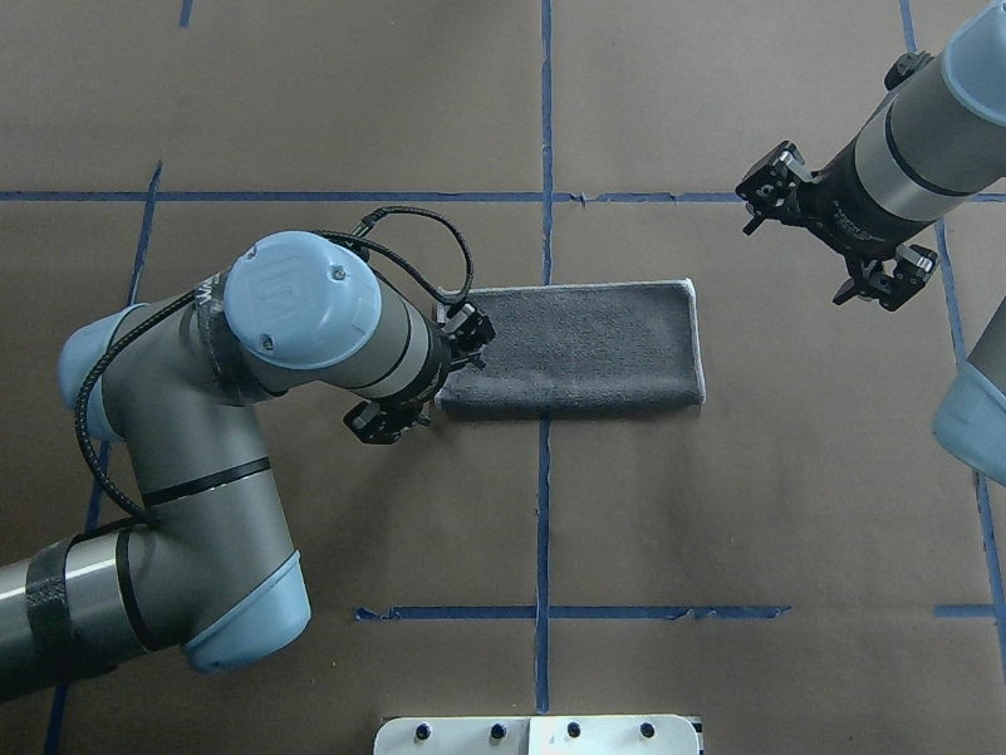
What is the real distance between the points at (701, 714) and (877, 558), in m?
0.205
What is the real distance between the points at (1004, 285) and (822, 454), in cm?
25.6
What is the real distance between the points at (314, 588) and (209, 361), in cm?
33.3
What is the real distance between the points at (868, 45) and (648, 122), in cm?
26.5
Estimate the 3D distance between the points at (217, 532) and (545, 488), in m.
0.343
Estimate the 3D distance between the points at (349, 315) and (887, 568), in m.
0.540
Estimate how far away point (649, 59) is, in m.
0.955
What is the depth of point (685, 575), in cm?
76.6
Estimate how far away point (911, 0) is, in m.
0.987
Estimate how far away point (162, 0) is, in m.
0.978
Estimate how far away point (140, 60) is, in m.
0.946
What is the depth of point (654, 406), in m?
0.816
